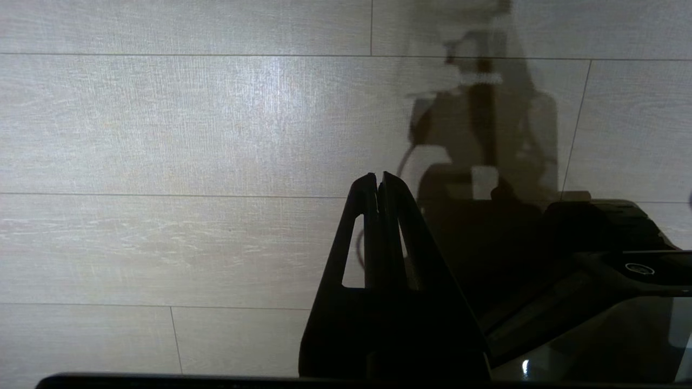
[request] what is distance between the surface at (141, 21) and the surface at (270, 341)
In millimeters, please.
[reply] 520mm
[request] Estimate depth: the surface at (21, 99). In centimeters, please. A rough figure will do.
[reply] 49cm
